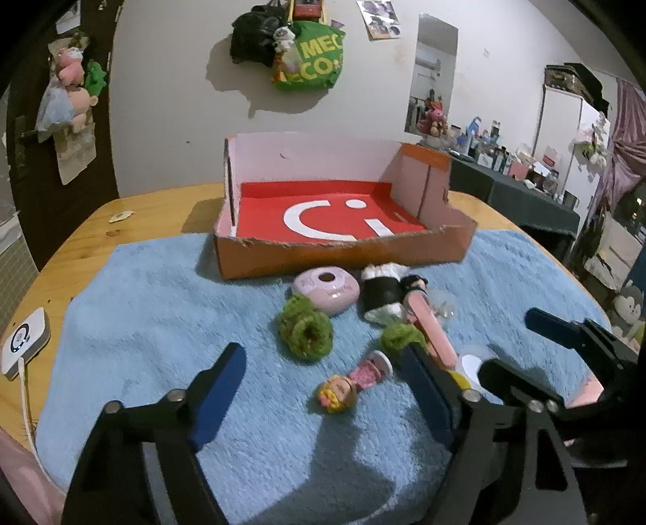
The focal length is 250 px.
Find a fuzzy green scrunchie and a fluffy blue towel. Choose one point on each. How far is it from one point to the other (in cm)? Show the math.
Fuzzy green scrunchie: at (303, 327), depth ≈ 15.3 cm
Fluffy blue towel: at (156, 318), depth ≈ 17.1 cm
Gap in the image plane ≈ 12.7 cm
Depth gap = 17.1 - 15.3 = 1.8 cm
Straight-line distance = √(gap in the image plane² + depth gap²) = √(12.7² + 1.8²) = 12.8 cm
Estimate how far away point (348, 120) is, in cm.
114.6
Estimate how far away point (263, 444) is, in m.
0.113
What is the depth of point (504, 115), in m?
1.124
